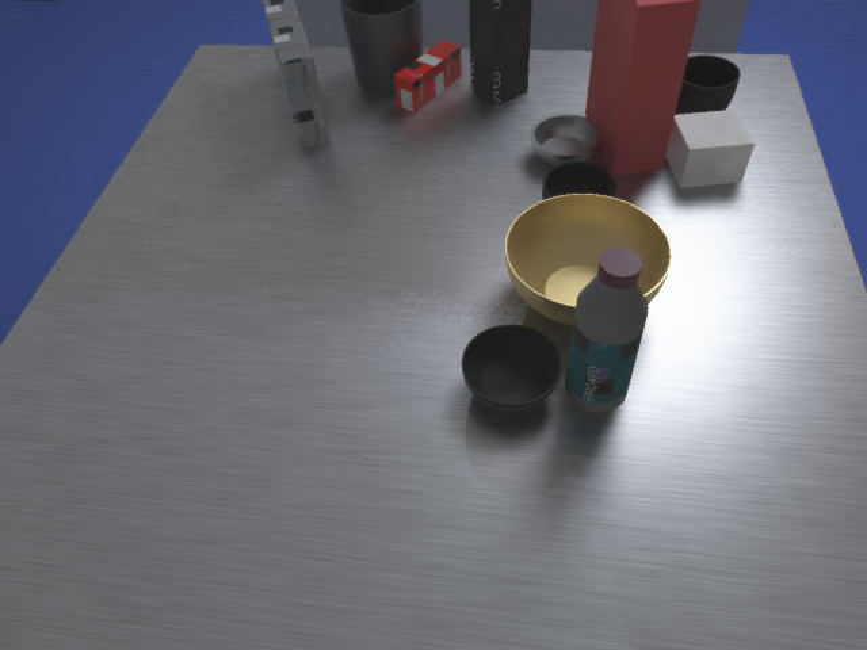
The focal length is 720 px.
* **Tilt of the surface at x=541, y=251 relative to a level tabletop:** 43°
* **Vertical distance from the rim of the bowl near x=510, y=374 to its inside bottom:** 2.7 centimeters
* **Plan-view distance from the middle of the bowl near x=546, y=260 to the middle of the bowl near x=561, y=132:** 22.0 centimeters
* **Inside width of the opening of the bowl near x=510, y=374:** 8.3 centimeters
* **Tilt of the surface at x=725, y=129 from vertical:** 90°
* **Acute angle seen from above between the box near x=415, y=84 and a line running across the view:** 53°
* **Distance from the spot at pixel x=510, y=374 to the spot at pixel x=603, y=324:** 13.2 centimeters
